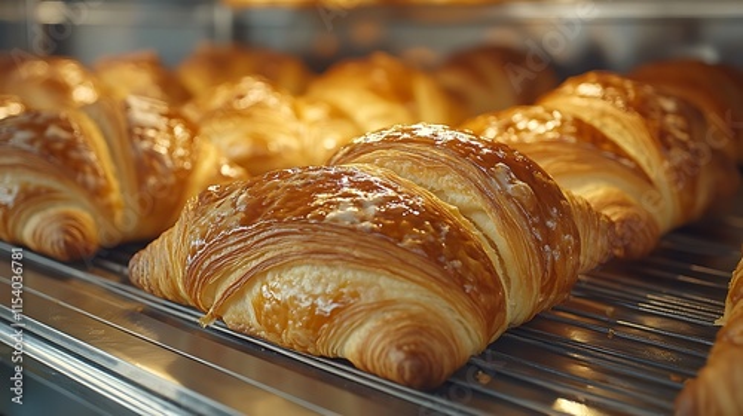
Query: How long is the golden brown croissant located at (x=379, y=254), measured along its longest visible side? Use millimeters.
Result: 140 millimetres.
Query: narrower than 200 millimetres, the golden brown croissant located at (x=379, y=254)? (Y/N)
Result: Y.
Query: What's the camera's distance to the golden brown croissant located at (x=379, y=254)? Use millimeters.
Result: 374 millimetres.
